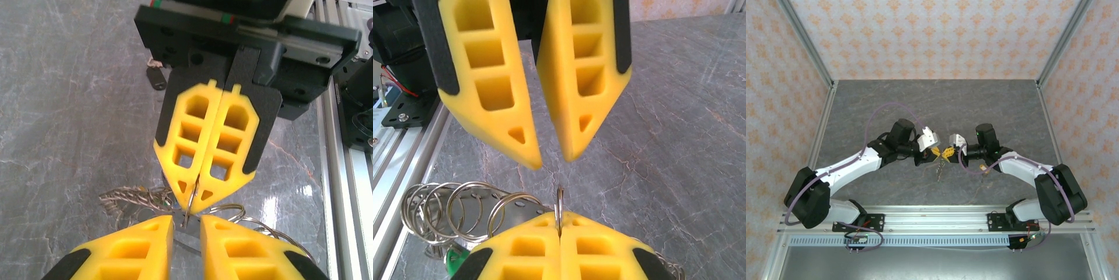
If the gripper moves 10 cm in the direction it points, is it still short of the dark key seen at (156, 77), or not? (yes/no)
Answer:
Yes.
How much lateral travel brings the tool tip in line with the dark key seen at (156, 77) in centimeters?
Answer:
left 4.8
